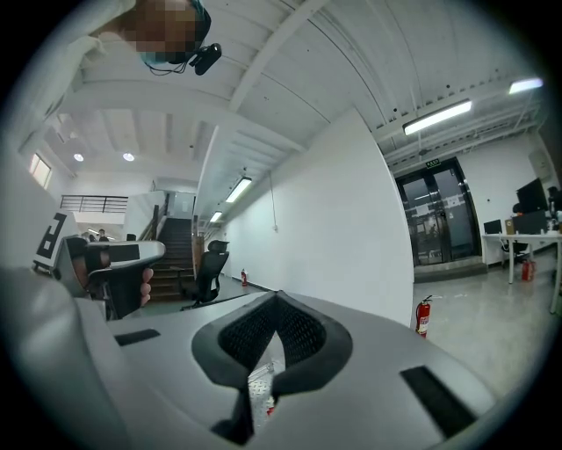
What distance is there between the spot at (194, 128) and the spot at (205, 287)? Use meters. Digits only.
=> 3.34
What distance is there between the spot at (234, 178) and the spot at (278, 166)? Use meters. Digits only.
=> 1.03
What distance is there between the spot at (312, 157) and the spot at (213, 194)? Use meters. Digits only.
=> 2.70
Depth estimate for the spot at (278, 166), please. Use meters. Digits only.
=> 2.45
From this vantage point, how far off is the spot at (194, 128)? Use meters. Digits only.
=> 2.36
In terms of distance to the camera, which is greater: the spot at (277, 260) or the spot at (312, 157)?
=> spot at (277, 260)
